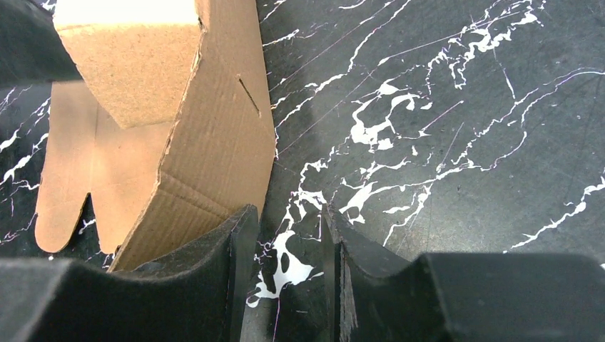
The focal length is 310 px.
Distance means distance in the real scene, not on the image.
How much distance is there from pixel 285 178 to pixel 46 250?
0.576 ft

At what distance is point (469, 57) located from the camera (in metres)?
0.167

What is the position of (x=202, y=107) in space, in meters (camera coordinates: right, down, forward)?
(-0.034, -0.023, 0.104)

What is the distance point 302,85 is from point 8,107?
28.3 cm

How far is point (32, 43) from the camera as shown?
0.495ft

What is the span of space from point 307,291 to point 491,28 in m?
0.173

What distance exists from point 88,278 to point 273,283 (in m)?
0.131

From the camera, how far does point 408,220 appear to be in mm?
151

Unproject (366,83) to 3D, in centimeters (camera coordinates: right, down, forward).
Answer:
(3.7, -5.3, 18.0)

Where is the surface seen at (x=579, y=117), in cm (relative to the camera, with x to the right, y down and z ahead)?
(12.9, -2.6, 14.3)

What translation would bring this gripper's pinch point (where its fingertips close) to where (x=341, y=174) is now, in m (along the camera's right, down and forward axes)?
(0.029, -0.018, 0.019)

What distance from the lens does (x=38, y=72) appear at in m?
0.160

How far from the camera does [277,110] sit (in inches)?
7.58

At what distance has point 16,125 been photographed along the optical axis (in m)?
0.269

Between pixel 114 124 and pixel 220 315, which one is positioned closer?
pixel 220 315

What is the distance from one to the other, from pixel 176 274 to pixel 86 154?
0.216 meters

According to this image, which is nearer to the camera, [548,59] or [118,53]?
[118,53]

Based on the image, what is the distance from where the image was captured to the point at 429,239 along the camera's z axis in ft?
0.477

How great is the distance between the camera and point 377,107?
17.4 cm

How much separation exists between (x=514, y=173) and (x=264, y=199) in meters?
0.125

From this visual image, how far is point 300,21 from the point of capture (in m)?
0.210

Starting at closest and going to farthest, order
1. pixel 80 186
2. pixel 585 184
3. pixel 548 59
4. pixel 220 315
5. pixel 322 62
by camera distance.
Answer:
pixel 220 315, pixel 585 184, pixel 548 59, pixel 322 62, pixel 80 186

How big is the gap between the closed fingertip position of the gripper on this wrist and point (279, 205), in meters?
0.024

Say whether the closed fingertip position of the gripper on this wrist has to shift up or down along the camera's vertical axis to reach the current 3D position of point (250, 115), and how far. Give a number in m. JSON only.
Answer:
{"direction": "up", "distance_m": 0.044}

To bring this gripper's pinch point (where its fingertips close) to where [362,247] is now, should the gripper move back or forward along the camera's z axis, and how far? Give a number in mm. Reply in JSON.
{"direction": "back", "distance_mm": 60}

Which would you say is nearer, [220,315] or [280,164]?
[220,315]

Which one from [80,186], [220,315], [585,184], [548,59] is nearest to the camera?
[220,315]
